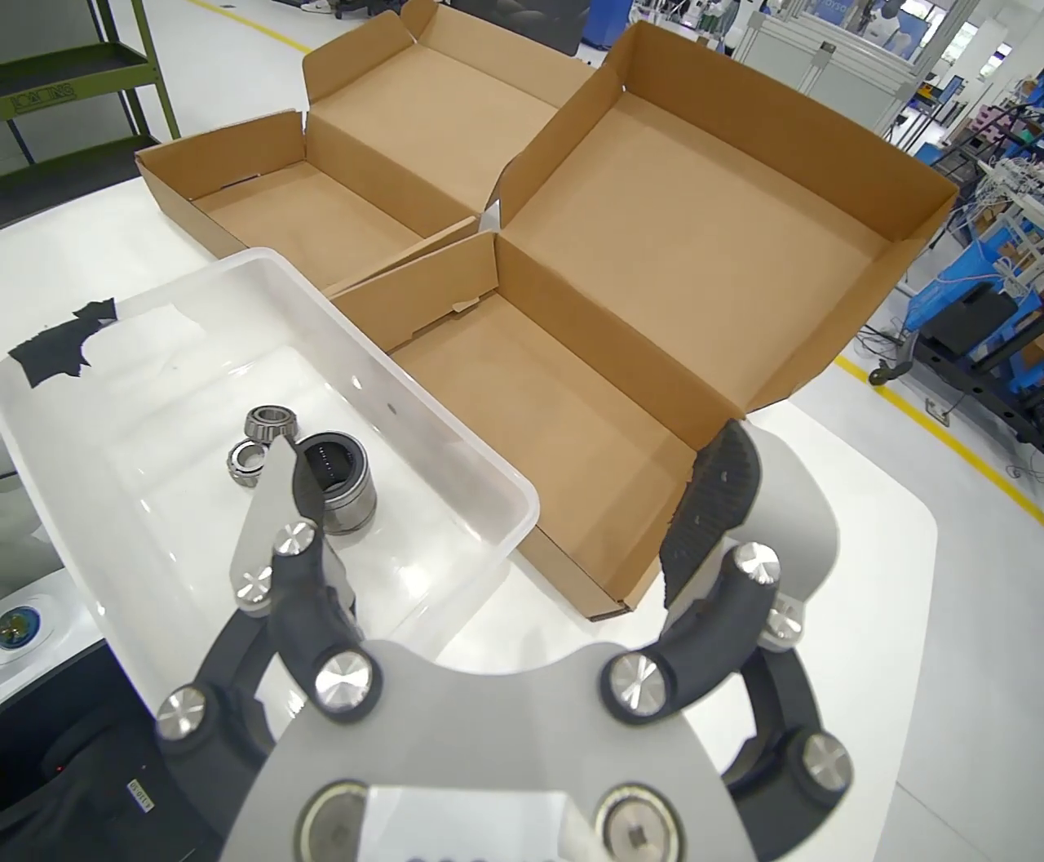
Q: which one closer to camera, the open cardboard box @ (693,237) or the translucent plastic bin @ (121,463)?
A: The translucent plastic bin
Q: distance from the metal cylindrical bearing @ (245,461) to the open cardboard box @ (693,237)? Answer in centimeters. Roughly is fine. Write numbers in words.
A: Forty-three centimetres
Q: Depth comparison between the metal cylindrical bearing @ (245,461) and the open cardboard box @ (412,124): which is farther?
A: The open cardboard box
